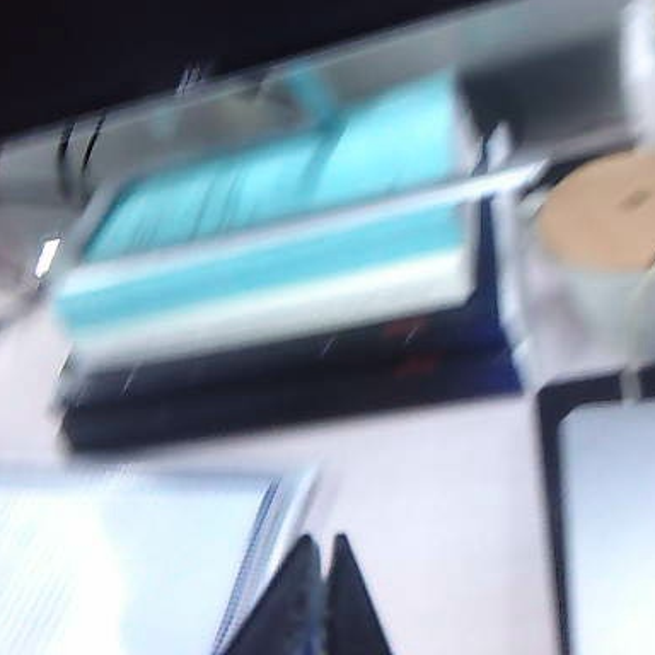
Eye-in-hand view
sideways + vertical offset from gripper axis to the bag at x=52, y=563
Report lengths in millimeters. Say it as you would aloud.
Left one hundred eighty-five millimetres, then down two hundred eighty-eight millimetres
